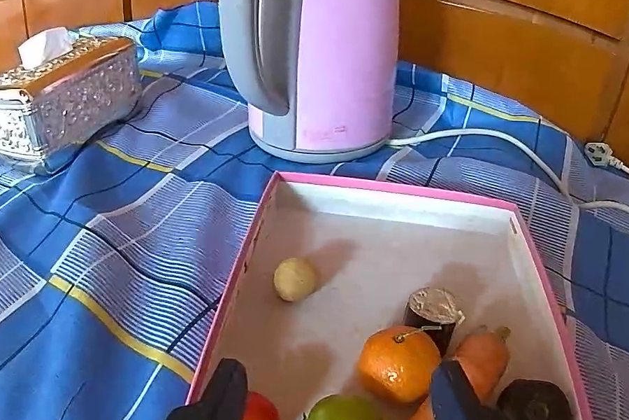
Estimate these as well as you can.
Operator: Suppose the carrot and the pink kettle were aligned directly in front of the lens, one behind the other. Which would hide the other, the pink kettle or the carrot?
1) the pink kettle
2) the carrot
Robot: 2
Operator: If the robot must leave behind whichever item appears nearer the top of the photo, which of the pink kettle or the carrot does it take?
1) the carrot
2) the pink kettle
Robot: 1
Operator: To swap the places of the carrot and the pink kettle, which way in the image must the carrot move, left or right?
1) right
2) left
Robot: 2
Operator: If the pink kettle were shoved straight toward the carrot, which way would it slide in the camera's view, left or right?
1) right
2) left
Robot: 1
